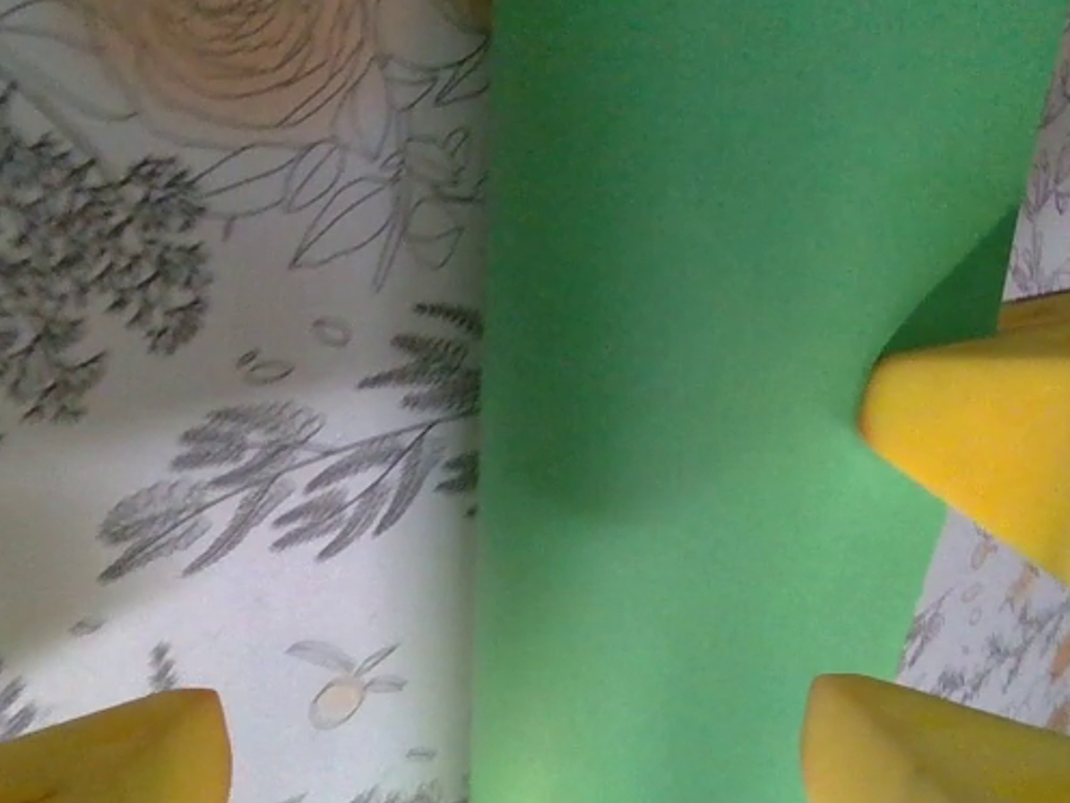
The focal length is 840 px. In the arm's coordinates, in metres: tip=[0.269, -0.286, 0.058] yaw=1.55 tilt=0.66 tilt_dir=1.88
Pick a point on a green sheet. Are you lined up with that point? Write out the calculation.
Green sheet: pixel (766, 102)
Where the gripper would land if lowered straight down: (347, 590)
Error right in the image ≈ 0.050 m
Error up in the image ≈ 0.069 m
Image right, in the arm's axes = (cos(yaw), sin(yaw)) = (cos(1.55), sin(1.55)) = (0.021, 1.000)
Image up, in the arm's axes = (-sin(yaw), cos(yaw)) = (-1.000, 0.021)
Move = error right × image right + error up × image up = 0.050 × (0.021, 1.000) + 0.069 × (-1.000, 0.021) = (-0.068, 0.051) m
Goal = tip + move = (0.269, -0.286) + (-0.068, 0.051) = (0.201, -0.235) m
Length of the move = √((-0.068)² + 0.051²) = 0.085 m
Lined up (within 0.02 m)? 0.085 ≥ 0.02, so no
